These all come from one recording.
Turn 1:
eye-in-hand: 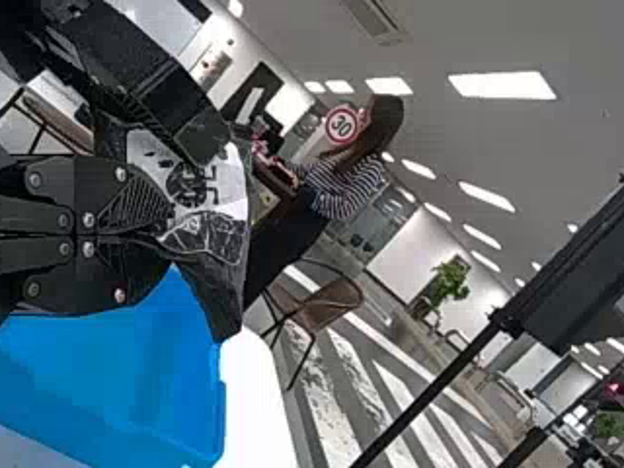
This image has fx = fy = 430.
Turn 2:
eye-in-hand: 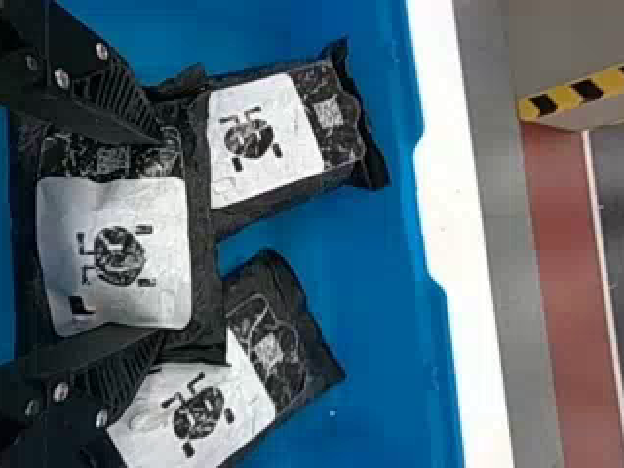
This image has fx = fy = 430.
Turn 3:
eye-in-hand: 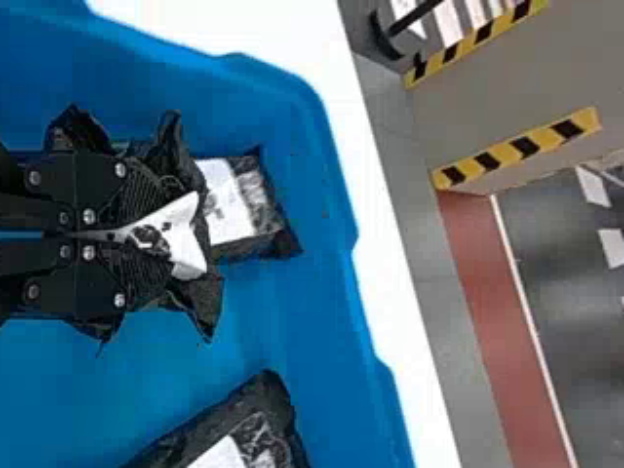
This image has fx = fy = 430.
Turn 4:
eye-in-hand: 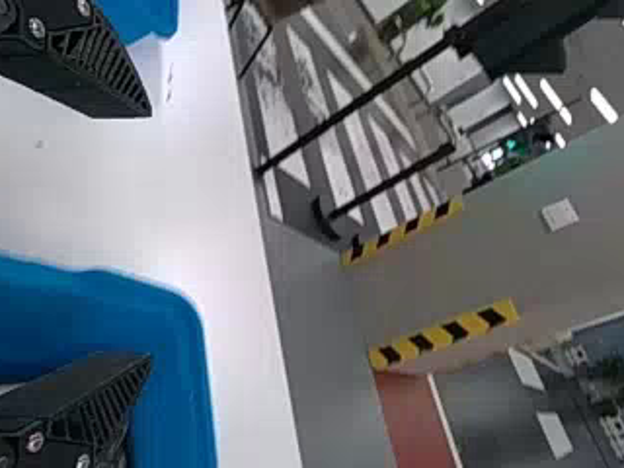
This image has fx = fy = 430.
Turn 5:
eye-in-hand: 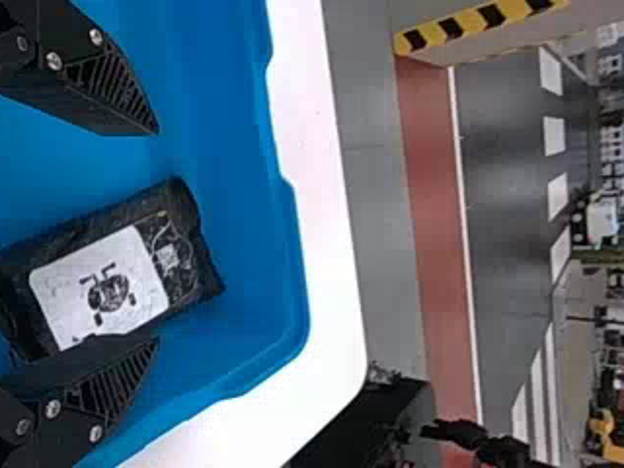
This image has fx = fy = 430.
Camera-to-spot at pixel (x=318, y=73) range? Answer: approximately 1.5 feet
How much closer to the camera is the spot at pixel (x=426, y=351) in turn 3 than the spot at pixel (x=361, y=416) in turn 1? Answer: 8.8 feet
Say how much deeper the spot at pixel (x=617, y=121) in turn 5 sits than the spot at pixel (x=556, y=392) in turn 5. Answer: approximately 17.8 feet
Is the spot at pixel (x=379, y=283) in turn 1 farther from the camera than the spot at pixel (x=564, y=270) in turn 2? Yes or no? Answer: yes
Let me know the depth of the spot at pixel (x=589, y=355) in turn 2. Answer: approximately 8.1 feet
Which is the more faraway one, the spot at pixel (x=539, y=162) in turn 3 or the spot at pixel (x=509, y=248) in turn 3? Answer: the spot at pixel (x=509, y=248) in turn 3
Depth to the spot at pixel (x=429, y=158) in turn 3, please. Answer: approximately 7.8 feet
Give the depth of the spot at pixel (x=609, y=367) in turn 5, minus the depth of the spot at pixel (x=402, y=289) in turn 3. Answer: 28.2 feet
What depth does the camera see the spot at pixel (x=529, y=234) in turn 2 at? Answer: approximately 6.9 feet
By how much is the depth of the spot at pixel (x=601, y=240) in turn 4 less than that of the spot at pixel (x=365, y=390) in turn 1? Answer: 5.9 feet
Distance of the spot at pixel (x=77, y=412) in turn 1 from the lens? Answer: approximately 1.0 feet
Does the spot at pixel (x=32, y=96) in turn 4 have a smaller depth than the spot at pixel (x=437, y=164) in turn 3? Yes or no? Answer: yes
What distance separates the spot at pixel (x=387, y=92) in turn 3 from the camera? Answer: approximately 7.6 feet
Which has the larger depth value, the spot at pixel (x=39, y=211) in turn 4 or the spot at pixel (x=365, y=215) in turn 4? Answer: the spot at pixel (x=365, y=215) in turn 4
